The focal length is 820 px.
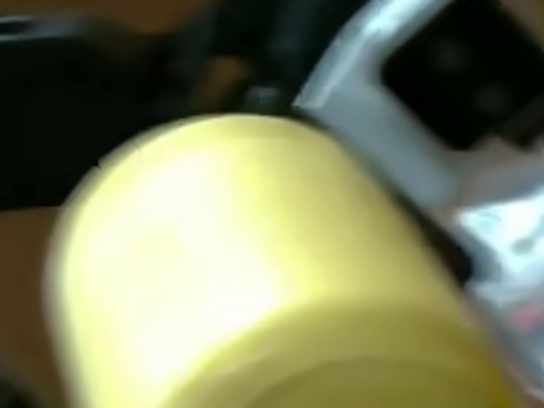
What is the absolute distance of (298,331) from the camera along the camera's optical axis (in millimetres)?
112

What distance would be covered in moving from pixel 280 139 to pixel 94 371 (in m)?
0.054

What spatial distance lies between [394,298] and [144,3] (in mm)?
767

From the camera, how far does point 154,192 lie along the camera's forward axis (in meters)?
0.145

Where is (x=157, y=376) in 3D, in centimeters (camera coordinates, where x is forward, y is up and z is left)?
(11.7, -2.4, 1.6)

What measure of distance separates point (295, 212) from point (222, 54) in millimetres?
177

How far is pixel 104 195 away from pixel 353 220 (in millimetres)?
46

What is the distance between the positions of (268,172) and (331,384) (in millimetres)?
46

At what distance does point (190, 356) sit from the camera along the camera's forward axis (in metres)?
0.115

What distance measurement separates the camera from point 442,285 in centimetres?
13.0

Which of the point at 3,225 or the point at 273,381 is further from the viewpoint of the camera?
the point at 3,225

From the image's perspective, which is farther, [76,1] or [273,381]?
[76,1]

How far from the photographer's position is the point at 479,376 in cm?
12.0

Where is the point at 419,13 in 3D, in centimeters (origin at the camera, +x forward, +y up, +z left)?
(22.1, 5.1, -4.0)

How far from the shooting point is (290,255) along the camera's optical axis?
0.409ft

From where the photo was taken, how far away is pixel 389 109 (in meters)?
0.237

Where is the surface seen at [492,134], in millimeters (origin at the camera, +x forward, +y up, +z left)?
(231, 20, -63)

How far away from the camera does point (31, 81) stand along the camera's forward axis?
0.289 m

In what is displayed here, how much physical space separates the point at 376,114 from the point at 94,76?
102 mm

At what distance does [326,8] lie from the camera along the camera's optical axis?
0.943 feet
